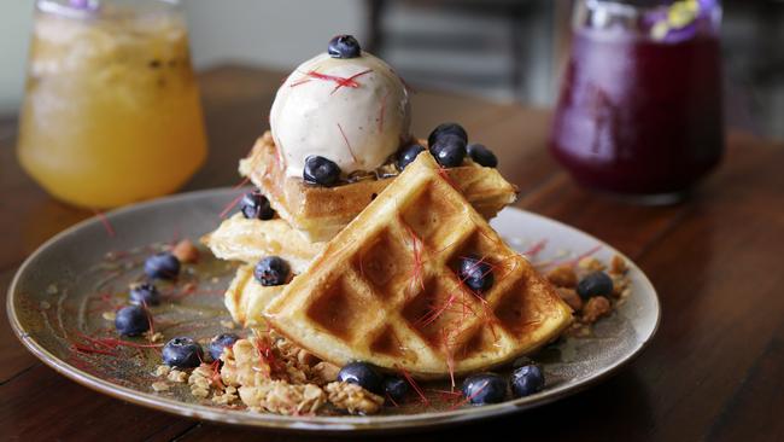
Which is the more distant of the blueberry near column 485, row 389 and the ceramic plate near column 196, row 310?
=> My answer is the ceramic plate.
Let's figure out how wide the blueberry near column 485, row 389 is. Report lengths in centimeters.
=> Roughly 1.5 cm.
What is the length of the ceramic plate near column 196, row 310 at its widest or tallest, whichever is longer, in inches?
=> It comes to about 9.9 in.
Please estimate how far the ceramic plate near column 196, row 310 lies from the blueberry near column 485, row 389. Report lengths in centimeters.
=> I get 14.1 cm.
